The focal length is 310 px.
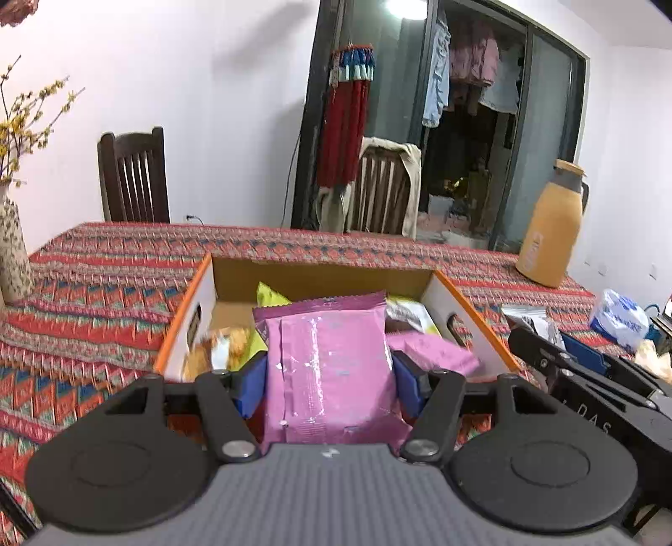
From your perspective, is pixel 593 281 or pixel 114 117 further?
pixel 593 281

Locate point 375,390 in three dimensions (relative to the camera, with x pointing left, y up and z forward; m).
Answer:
(-0.018, -0.047, 0.127)

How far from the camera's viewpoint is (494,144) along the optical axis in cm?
333.8

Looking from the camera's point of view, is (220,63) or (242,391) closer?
(242,391)

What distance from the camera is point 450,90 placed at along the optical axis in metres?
2.591

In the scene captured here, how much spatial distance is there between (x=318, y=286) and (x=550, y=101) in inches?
107.22

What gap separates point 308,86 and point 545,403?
73.12 inches

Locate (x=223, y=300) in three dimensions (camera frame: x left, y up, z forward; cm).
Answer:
(15.0, -2.9, 41.9)

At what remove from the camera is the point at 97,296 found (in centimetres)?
37.5

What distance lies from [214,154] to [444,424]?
6.401 ft

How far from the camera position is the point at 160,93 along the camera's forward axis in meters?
0.929

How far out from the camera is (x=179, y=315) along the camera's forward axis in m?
0.266

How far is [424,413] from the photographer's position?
0.248ft

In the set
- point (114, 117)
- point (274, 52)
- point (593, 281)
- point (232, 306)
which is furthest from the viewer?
point (593, 281)

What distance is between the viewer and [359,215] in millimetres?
1689

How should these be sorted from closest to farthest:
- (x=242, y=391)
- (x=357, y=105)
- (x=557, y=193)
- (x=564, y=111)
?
1. (x=242, y=391)
2. (x=557, y=193)
3. (x=357, y=105)
4. (x=564, y=111)

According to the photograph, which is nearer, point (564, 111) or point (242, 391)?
point (242, 391)

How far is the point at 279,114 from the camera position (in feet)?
5.488

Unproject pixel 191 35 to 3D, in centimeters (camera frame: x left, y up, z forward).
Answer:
(65.2, 113.4, 101.6)

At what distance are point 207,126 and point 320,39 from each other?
856mm

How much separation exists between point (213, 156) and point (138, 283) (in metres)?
1.535

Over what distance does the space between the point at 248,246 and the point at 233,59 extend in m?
1.554

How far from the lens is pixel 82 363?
26.0cm
